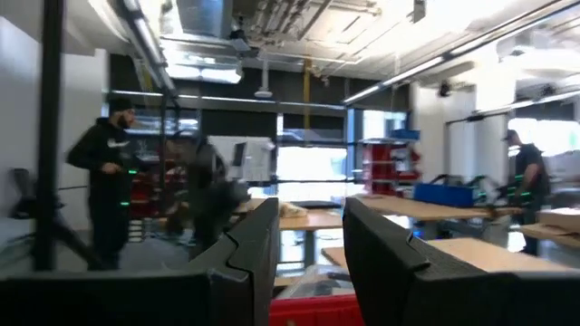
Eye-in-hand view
* **point (x=430, y=220) distance from lens:** 8.0 feet
* **straight-line distance point (x=532, y=260) to point (x=432, y=139):** 13.8 feet
* **point (x=302, y=106) / point (x=36, y=258) distance:** 14.9 feet
* **point (x=302, y=106) camera range:** 16.3 feet
* **point (x=532, y=260) distance to camera:** 3.3 feet
* **point (x=432, y=139) depth:** 16.0 feet
* **camera-nearest of point (x=306, y=103) and point (x=36, y=258):** Point (x=36, y=258)
* **point (x=546, y=40) distance from viewpoint:** 12.0 feet
